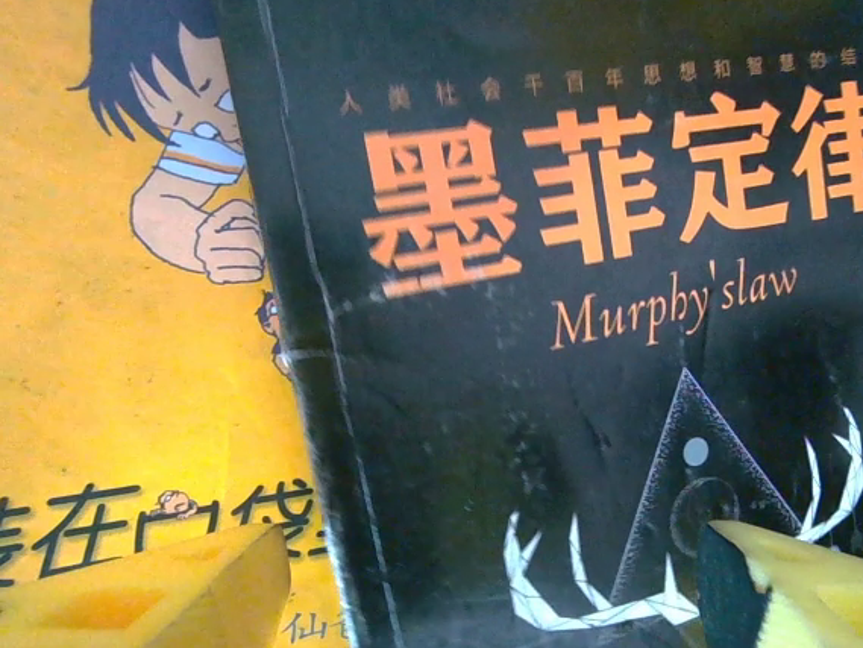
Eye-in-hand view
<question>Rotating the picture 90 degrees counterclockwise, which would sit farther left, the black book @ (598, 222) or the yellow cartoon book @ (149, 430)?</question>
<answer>The black book.</answer>
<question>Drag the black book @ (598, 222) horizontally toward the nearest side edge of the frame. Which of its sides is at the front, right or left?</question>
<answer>Right.</answer>
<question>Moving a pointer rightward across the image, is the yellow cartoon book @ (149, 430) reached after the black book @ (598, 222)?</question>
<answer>No.</answer>
